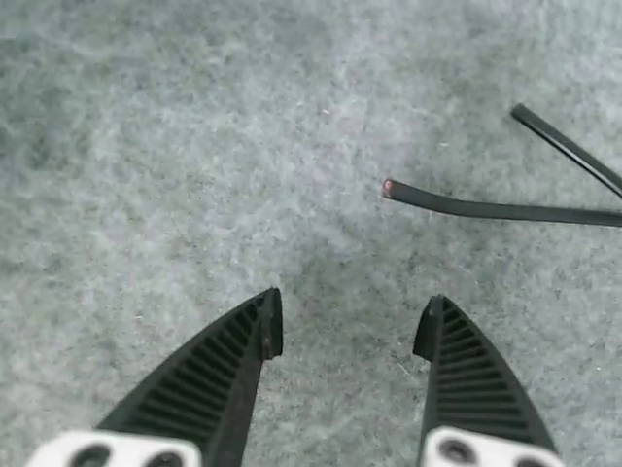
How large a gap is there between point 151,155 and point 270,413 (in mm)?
94

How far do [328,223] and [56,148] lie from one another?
9.0 centimetres

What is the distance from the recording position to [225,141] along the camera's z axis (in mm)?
147

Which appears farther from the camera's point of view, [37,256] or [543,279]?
[543,279]

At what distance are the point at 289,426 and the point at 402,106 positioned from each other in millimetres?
117

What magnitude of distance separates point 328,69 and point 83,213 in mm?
94

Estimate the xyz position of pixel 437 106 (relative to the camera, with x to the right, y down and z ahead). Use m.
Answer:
(0.042, -0.046, 0.158)

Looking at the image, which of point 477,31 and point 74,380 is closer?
point 74,380

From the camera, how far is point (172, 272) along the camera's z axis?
0.143 meters

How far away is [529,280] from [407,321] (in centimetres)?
4.9

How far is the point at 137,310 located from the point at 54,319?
25 millimetres

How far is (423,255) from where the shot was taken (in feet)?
0.511

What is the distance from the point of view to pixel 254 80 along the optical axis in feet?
0.487

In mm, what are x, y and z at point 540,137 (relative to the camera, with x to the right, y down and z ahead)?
(82, -36, 163)

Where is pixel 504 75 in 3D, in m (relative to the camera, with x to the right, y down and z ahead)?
(0.068, -0.058, 0.162)

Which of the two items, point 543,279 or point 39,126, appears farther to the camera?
point 543,279

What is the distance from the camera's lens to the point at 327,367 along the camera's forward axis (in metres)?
0.150

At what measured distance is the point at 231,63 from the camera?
5.81 inches

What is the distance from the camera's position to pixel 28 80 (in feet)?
0.453

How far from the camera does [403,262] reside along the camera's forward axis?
155mm

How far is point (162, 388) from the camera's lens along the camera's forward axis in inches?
3.43
